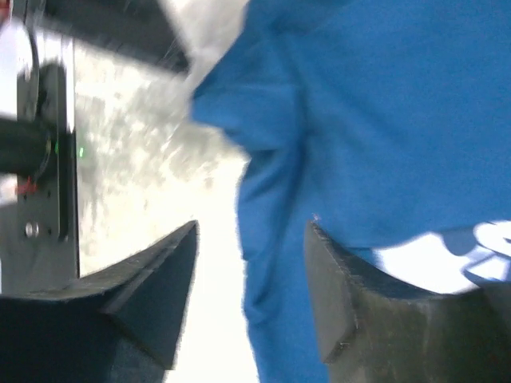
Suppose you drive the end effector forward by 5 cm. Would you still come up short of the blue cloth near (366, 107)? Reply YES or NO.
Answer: YES
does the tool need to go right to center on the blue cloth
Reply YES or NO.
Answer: YES
